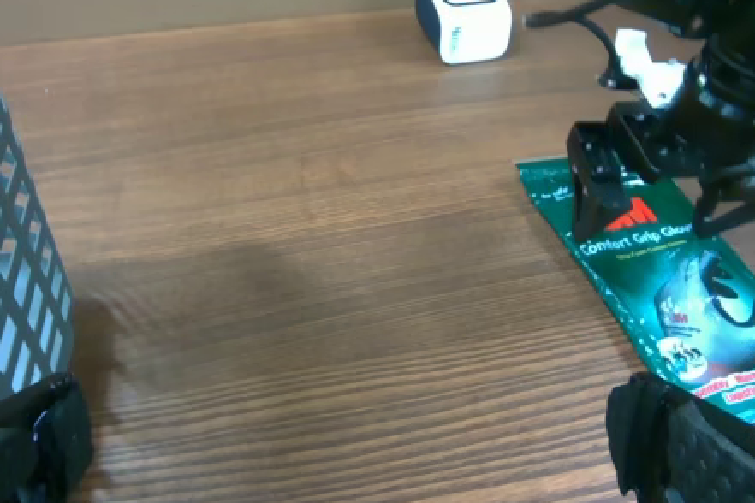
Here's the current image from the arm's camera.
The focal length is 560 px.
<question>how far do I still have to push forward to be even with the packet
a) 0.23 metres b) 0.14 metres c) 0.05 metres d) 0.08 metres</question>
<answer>a</answer>
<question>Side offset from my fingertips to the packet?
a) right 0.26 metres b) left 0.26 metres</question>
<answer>a</answer>
